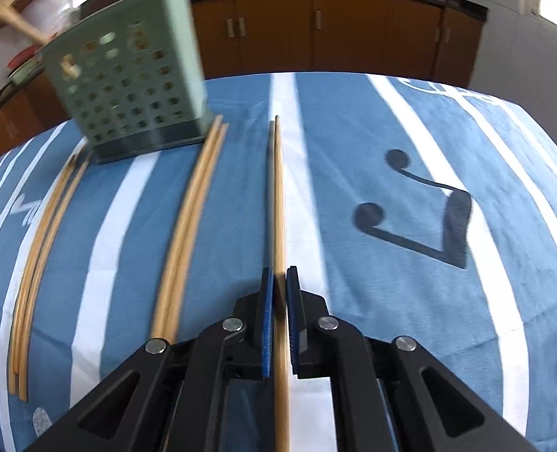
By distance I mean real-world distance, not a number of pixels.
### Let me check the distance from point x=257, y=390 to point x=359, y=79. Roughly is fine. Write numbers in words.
thirteen inches

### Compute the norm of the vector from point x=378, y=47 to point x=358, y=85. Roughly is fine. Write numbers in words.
forty-seven inches

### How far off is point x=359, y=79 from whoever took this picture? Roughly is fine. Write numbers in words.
eleven inches

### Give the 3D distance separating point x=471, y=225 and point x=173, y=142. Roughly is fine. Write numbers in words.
ten inches

